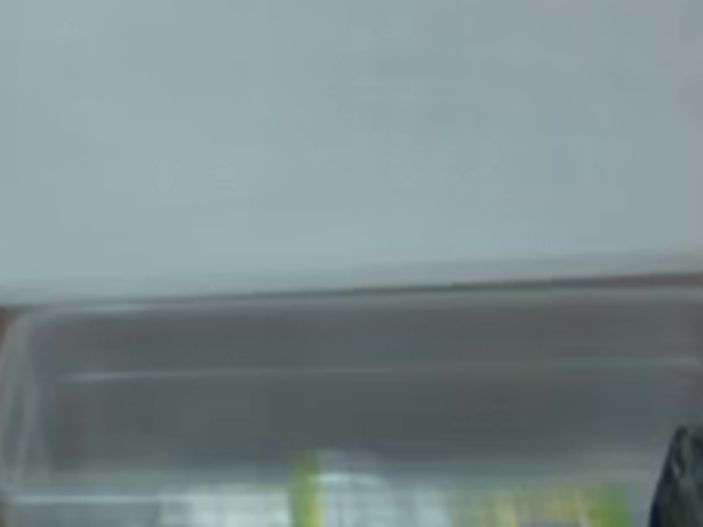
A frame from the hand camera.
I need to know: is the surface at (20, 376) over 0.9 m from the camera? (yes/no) no
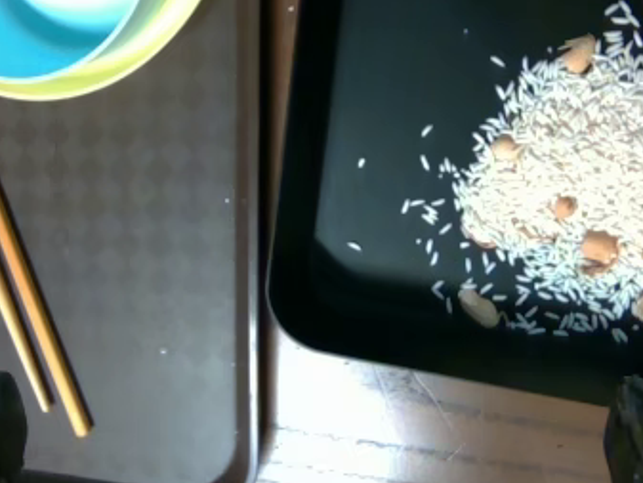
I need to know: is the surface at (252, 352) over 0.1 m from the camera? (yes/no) yes
